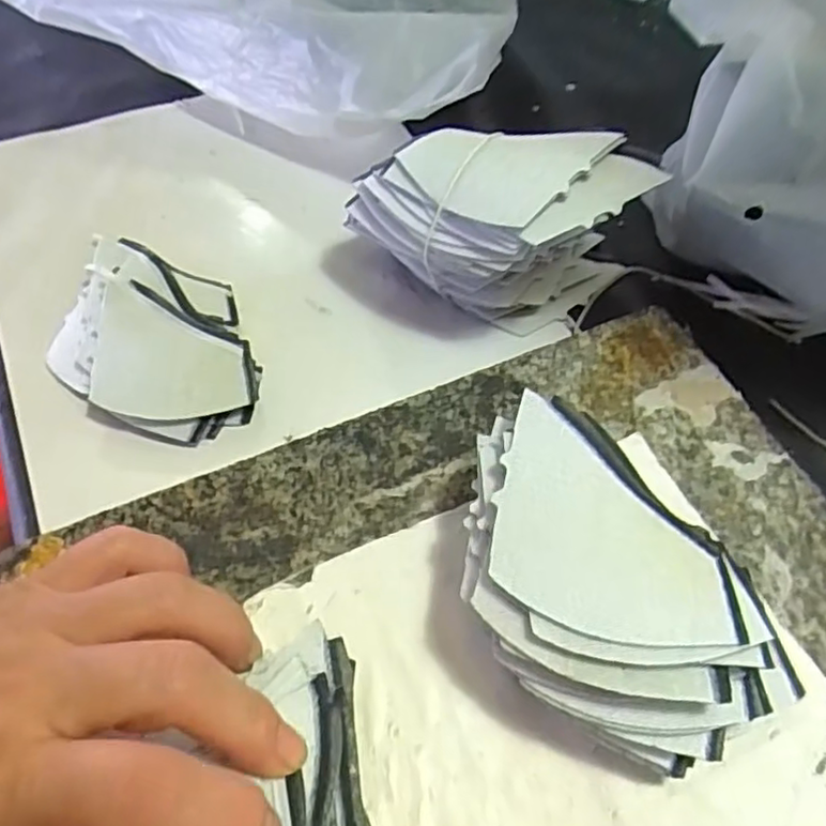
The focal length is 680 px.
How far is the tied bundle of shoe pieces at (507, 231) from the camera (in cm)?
32.4
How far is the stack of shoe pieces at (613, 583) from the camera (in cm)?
22.2
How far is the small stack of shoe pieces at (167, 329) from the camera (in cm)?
33.9
